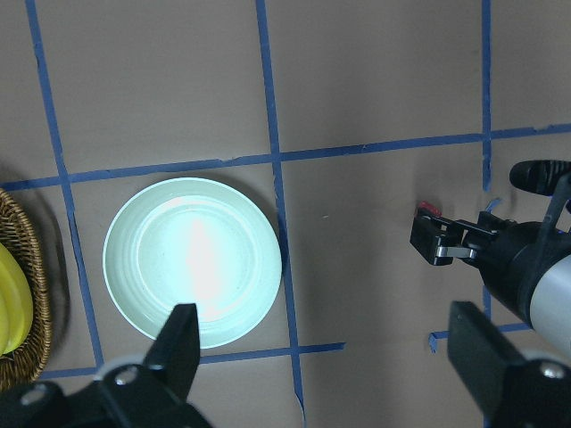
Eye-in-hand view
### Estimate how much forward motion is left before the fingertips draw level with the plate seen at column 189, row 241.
Roughly 30.7 centimeters.

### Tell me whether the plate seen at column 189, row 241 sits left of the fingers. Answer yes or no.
Yes.

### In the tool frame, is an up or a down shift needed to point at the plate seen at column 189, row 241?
Down.

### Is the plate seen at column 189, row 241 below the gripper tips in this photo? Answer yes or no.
No.

